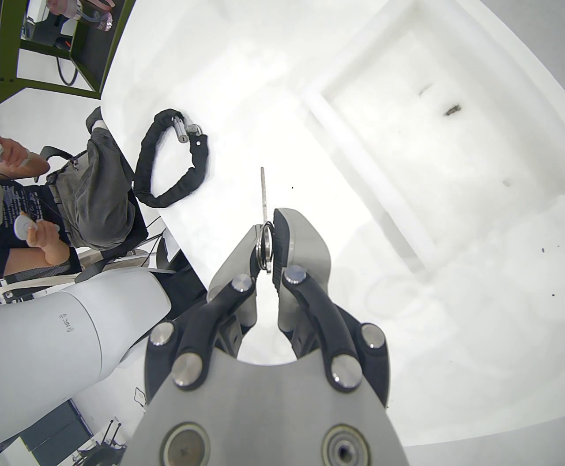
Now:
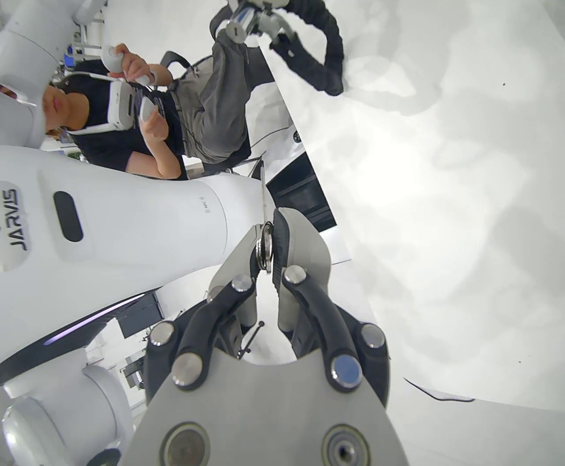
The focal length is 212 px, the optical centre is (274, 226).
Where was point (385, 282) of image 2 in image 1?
[271, 353]
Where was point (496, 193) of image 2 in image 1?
hidden
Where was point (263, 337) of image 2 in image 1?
hidden
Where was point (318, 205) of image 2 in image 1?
hidden
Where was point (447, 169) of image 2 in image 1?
hidden
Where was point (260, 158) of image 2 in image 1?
[161, 235]
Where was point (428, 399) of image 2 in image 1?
hidden
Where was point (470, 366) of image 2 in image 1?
hidden
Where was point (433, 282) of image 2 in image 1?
hidden
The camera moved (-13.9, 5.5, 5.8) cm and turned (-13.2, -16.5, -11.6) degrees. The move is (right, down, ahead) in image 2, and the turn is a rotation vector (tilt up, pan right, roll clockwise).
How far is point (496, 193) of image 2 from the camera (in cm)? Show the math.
Match in image 1: hidden, so can't triangulate
Depth ≈ 25.2 cm
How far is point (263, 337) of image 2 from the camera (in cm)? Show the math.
Match in image 1: hidden, so can't triangulate
Depth ≈ 230.1 cm
